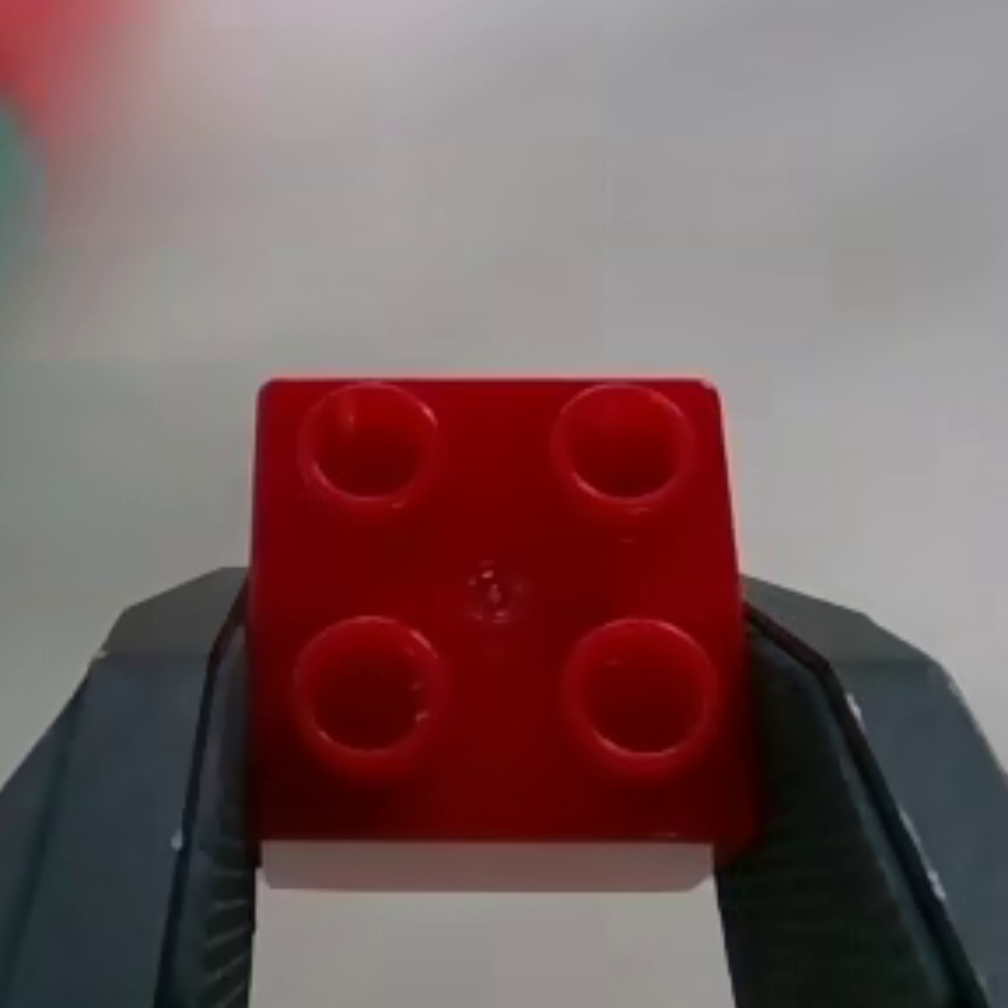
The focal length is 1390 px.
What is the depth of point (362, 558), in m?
0.092
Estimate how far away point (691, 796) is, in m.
0.084
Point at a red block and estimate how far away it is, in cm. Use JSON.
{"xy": [495, 565], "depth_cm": 9.1}
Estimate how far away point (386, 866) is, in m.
0.090
